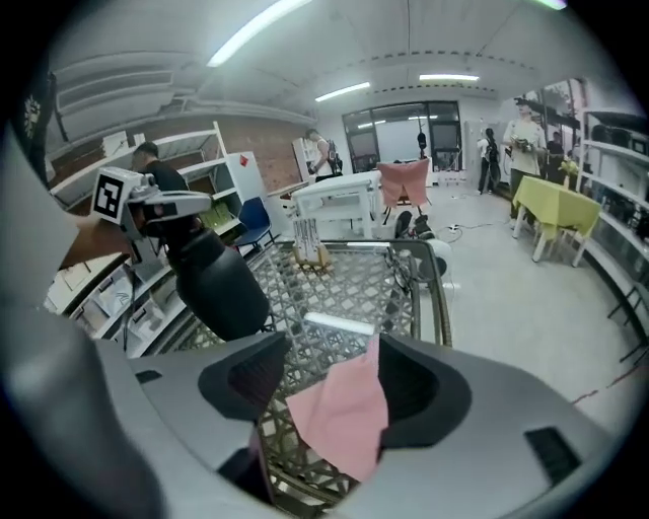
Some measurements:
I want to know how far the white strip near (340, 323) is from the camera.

about 279 mm

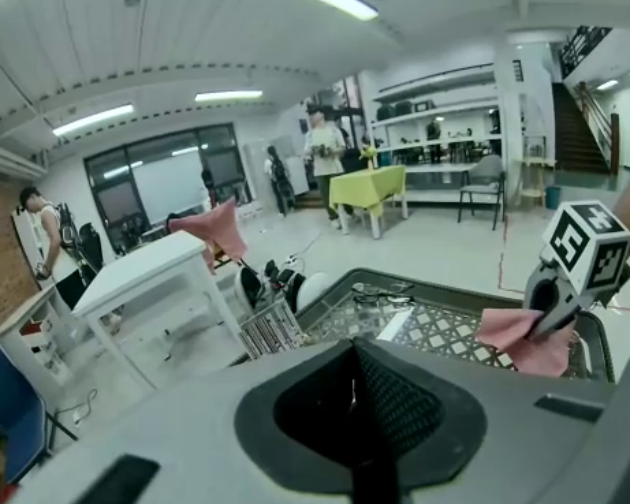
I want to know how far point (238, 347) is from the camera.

about 1383 mm

